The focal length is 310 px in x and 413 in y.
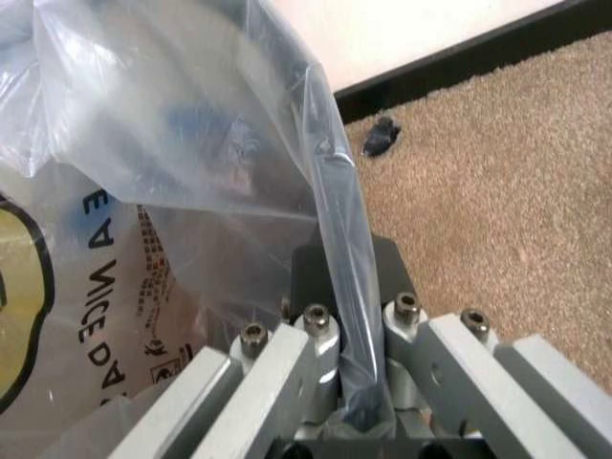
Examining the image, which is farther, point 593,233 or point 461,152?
point 461,152

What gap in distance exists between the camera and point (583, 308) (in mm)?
305

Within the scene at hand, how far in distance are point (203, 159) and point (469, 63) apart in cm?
41.3

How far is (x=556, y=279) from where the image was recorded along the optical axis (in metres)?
0.322

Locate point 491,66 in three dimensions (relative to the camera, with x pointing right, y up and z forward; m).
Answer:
(0.262, 0.172, 0.427)

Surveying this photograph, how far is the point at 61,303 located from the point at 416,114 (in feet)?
1.452

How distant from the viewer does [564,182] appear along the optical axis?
0.352 metres

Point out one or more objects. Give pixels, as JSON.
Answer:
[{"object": "bag", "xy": [334, 191]}]

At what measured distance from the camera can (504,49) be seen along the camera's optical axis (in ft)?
1.357

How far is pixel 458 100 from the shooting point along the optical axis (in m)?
0.437

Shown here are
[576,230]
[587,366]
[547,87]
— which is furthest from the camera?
[547,87]

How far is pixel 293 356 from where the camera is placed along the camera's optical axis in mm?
75

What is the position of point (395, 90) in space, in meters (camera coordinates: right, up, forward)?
(0.134, 0.154, 0.450)

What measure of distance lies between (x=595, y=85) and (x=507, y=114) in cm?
9.6

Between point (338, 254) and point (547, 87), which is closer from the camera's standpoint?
point (338, 254)

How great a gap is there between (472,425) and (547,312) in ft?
1.079

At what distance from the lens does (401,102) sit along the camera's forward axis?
463 mm

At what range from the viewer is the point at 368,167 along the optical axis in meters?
0.453
